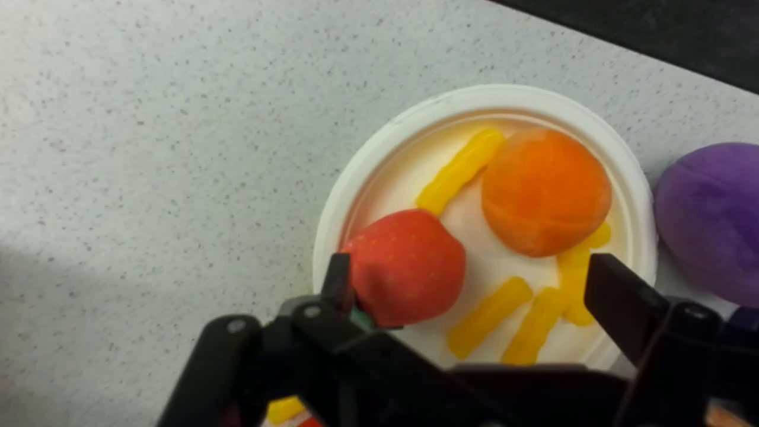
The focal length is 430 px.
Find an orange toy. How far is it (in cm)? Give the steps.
Position in the image: (546, 193)
Opposite edges: (498, 149), (586, 237)
Size in the image = sqrt((586 - 498)**2 + (237 - 149)**2) = 124 px
True size ~ 5.2 cm
Distance = focal length * true size / size in the image = 430 * 5.2 / 124 = 18.0 cm
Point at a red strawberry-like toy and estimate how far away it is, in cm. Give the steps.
Position in the image: (410, 270)
Opposite edges: (390, 214), (425, 321)
Size in the image = sqrt((425 - 390)**2 + (321 - 214)**2) = 113 px
True size ~ 4.8 cm
Distance = focal length * true size / size in the image = 430 * 4.8 / 113 = 18.3 cm
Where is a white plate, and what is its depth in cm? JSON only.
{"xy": [356, 177], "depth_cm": 20.2}
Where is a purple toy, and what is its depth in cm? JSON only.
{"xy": [712, 219], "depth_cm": 18.7}
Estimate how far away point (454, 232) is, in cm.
21.8
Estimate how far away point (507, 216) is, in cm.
18.7
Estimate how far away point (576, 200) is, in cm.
17.7
